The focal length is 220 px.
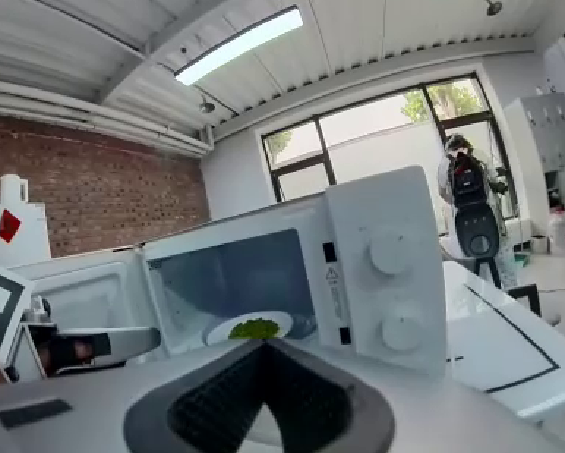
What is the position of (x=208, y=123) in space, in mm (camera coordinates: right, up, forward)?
(-1143, 1621, 3177)

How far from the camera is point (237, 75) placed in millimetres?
2236

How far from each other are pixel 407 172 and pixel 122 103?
2.958m

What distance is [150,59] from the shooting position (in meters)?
1.395

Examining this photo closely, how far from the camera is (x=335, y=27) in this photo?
1.775 metres

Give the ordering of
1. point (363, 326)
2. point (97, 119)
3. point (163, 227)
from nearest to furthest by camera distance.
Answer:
point (363, 326), point (97, 119), point (163, 227)

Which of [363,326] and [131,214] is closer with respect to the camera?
[363,326]

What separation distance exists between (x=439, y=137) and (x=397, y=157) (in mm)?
652

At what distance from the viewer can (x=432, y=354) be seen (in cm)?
17.6

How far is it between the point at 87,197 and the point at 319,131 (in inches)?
120.19

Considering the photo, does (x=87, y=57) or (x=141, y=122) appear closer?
(x=87, y=57)

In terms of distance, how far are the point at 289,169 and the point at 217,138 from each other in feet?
4.132

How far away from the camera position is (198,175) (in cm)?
347.2

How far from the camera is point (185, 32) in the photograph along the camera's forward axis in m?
1.274

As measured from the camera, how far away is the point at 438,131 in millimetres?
2527

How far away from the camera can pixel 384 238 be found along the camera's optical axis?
0.180m

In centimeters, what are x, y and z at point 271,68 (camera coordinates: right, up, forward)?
(-10.0, 184.7, 226.4)

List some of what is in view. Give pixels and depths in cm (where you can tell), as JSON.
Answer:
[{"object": "plate", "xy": [220, 330]}, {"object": "control panel", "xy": [385, 276], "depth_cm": 18.8}]
